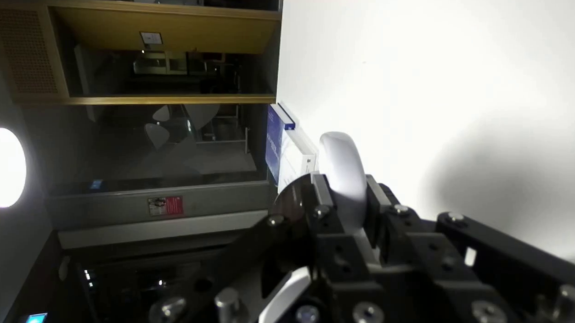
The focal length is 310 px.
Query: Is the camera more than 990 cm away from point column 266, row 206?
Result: no
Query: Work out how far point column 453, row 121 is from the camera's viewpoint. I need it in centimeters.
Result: around 38.8 cm
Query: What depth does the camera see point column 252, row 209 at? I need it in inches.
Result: around 186.9 in
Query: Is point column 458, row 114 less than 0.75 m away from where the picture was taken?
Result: yes
